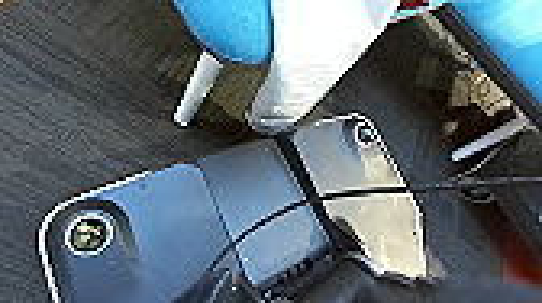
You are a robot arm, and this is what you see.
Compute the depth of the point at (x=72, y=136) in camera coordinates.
62.3 cm

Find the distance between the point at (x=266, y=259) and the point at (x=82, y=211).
29.4 cm

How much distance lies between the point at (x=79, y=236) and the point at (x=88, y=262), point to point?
3.7 cm

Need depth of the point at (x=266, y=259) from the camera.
50.4 cm

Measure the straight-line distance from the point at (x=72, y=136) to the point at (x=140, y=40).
29.3 cm

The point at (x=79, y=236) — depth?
38.1 cm

